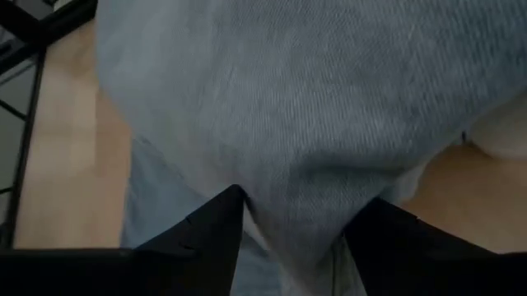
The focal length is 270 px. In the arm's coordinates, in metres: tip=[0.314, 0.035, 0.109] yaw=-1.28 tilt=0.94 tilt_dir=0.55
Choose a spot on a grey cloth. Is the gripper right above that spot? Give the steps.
Grey cloth: at (299, 99)
Spot straight below the gripper: (290, 194)
Gap right in the image ≈ 0.013 m
Gap up in the image ≈ 0.019 m
Image right, in the arm's axes = (cos(yaw), sin(yaw)) = (cos(-1.28), sin(-1.28)) = (0.287, -0.958)
Image up, in the arm's axes = (-sin(yaw), cos(yaw)) = (0.958, 0.287)
Move = gap right × image right + gap up × image up = 0.013 × (0.287, -0.958) + 0.019 × (0.958, 0.287) = (0.022, -0.007) m
Target = tip + move = (0.314, 0.035) + (0.022, -0.007) = (0.336, 0.028) m
Length of the move = √(0.022² + (-0.007)²) = 0.023 m
Lined up (within 0.02 m)? 0.023 ≥ 0.02, so no
